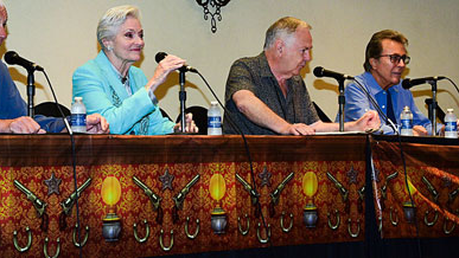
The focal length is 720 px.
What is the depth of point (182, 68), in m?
3.091
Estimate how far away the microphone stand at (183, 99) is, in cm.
297.1
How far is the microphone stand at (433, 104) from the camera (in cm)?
391.2
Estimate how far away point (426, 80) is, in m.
3.902
